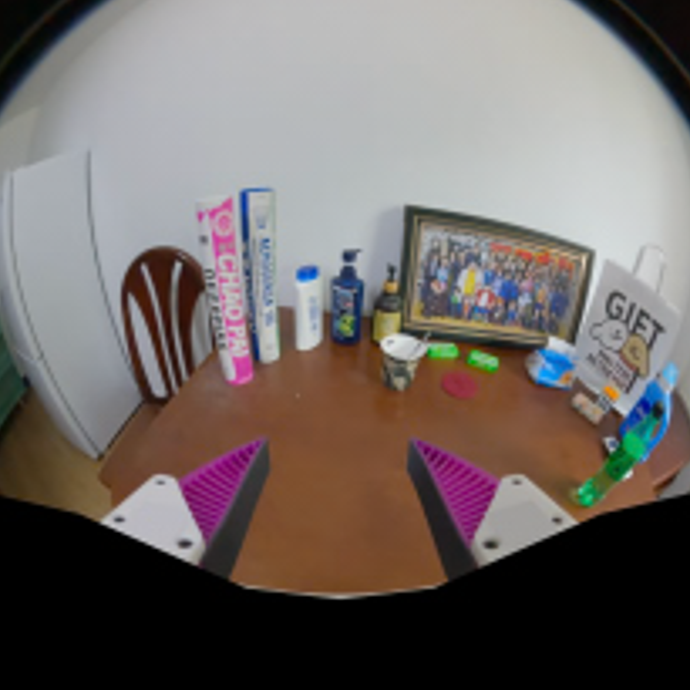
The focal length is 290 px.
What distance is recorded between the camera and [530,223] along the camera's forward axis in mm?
670

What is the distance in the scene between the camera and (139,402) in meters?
1.48

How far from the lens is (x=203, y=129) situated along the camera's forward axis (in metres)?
0.65

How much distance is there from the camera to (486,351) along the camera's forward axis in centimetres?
77.2

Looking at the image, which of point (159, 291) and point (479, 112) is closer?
point (479, 112)

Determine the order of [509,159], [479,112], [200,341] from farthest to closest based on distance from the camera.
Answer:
[200,341] → [509,159] → [479,112]

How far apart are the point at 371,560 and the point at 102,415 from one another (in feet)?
5.34

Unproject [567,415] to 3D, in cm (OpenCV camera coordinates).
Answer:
(54.5, 18.1, 55.0)

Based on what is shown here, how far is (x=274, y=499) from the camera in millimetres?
412

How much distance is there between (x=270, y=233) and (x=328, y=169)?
31.4cm

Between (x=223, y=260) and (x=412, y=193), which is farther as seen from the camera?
(x=412, y=193)

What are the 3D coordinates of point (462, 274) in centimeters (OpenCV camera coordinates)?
(31.9, -18.8, 73.6)

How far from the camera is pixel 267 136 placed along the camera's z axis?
655mm

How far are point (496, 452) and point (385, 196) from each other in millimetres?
674

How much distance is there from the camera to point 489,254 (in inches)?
27.66

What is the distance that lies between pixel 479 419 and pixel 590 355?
43.2cm

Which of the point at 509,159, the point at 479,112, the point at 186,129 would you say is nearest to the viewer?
the point at 479,112

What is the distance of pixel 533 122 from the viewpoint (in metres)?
0.50

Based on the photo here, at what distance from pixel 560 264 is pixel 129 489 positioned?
1.18 meters

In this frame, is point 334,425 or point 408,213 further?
point 408,213

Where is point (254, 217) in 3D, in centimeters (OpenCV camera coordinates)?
(-17.4, -24.4, 50.8)

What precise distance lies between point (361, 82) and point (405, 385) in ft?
2.60

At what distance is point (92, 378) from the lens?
1.08 meters
